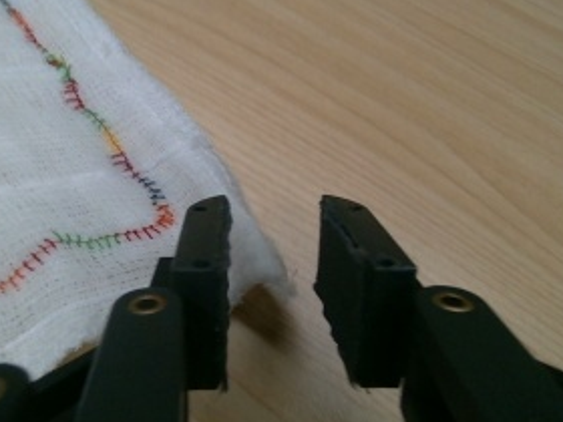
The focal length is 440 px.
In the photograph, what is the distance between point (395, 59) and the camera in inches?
7.12

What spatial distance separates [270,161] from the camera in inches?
5.69

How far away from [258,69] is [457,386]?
13.3 centimetres

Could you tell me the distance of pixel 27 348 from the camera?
85 millimetres

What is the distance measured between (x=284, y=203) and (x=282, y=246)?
0.01m

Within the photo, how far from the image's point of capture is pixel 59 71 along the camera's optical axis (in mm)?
133

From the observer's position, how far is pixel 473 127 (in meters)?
0.17

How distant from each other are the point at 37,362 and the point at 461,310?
0.260 feet

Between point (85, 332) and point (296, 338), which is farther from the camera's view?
point (296, 338)

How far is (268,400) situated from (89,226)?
0.06m

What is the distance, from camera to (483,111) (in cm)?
17.8

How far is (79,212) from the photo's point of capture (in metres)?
0.10

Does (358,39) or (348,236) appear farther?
(358,39)

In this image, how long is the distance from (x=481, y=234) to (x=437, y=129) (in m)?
0.04

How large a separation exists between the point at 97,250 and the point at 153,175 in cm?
2.9

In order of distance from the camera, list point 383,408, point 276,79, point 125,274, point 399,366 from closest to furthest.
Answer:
1. point 399,366
2. point 125,274
3. point 383,408
4. point 276,79

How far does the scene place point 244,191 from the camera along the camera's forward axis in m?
0.13

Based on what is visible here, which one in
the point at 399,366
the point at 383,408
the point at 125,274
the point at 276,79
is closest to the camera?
the point at 399,366

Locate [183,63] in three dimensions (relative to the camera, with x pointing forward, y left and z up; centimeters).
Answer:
(15.5, 3.6, 5.4)

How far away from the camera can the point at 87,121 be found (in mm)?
122

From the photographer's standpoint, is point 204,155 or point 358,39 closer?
point 204,155

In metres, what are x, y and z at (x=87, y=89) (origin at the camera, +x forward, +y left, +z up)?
(0.130, 0.061, 0.038)

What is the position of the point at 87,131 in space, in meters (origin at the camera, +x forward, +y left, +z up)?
(0.120, 0.056, 0.023)
